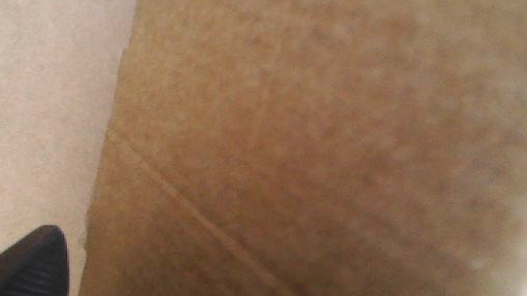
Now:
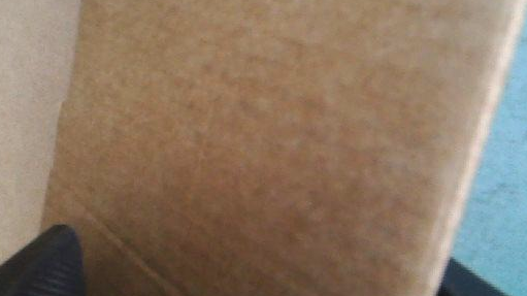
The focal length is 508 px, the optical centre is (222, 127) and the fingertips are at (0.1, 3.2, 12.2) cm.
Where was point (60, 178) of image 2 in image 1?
[117, 128]
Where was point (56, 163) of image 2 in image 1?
[114, 113]
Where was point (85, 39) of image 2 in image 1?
out of view
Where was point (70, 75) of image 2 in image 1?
[132, 20]
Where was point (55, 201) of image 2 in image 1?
[111, 152]
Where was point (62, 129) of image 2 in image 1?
[122, 77]
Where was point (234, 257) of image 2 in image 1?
[299, 205]
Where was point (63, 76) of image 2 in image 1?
[125, 21]
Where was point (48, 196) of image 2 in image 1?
[105, 148]
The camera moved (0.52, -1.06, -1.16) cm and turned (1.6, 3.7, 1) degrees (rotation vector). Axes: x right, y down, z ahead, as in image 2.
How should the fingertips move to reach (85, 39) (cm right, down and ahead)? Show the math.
In image 1: out of view, so can't triangulate
Depth ≈ 16.1 cm
Right of the camera = (x − centre x) × depth ÷ focal length = (85 − 222) × 16.1 ÷ 508 = -4.3 cm
Down from the camera = (y − centre y) × depth ÷ focal length = (39 − 127) × 16.1 ÷ 508 = -2.8 cm
Offset = (right, down, depth) − fingertips = (-4.3, -2.8, 16.1) − (0.1, 3.2, 12.2) = (-4.4, -6.0, 3.9) cm
Would the fingertips close on that exact spot? no
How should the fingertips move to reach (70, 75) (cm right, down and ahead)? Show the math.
In image 1: (132, 20)
Lens distortion: small
Without the rotation = (132, 20) rotated by (-1.6, -3.7, -1) degrees = (97, 35)
Parallax in y = 35 − 75 = -40 px
Pixels from centre = 35 − 127 = -92 px
Depth = (focal length × move down − pixels from centre × move ahead) ÷ parallax = (508 × (-1.06) − (-92) × (-1.16)) ÷ (-40) = (-538.48 − 106.72) ÷ (-40) = -645.2 ÷ (-40) = 16.1 cm
Right of the camera = (x − centre x) × depth ÷ focal length = (70 − 222) × 16.1 ÷ 508 = -4.8 cm
Down from the camera = (y − centre y) × depth ÷ focal length = (75 − 127) × 16.1 ÷ 508 = -1.6 cm
Offset = (right, down, depth) − fingertips = (-4.8, -1.6, 16.1) − (0.1, 3.2, 12.2) = (-4.9, -4.8, 3.9) cm
Would the fingertips close on that exact spot? no
